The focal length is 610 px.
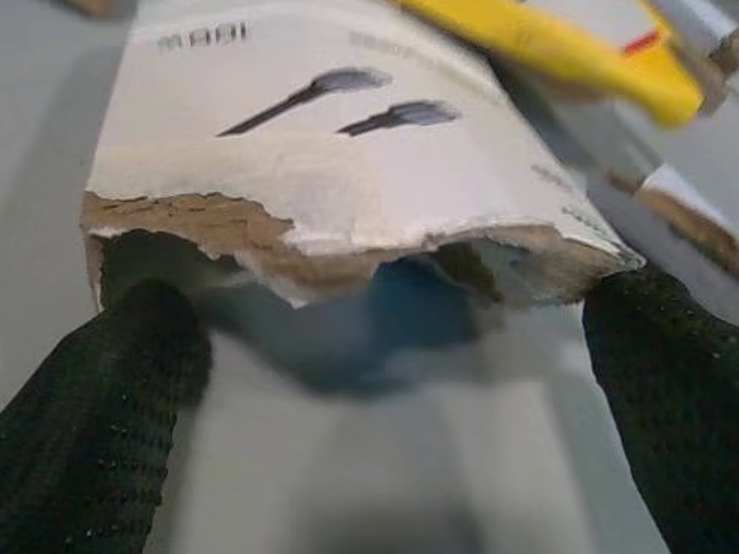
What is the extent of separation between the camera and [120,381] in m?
0.071

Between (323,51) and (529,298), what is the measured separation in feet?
0.203

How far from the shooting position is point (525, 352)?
5.13 inches

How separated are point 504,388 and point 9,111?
12.2 cm

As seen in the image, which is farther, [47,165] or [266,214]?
[47,165]

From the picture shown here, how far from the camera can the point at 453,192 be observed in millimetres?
85

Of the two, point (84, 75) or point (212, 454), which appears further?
point (84, 75)

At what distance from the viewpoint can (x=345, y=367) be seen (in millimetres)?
111

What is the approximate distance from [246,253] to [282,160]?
2.1cm

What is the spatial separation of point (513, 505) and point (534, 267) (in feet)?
0.132

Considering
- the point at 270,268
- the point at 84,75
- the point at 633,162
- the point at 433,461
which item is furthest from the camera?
the point at 633,162

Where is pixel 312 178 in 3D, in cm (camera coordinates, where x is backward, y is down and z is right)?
(-8.4, -1.4, -0.8)

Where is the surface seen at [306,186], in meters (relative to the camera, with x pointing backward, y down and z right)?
(-0.083, -0.012, -0.009)

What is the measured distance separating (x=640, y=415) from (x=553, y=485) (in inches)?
1.24

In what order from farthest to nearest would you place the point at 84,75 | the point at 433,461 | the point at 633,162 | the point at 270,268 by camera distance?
the point at 633,162, the point at 84,75, the point at 433,461, the point at 270,268

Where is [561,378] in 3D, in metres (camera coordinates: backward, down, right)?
(-0.129, 0.021, 0.040)

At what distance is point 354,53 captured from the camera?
0.394 ft

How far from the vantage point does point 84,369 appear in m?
0.069

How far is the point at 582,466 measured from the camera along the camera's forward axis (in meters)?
0.114

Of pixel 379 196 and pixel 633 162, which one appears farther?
pixel 633 162

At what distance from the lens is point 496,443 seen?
0.112 m

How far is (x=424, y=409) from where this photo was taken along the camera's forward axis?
111 millimetres

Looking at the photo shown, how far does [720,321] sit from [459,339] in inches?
2.16
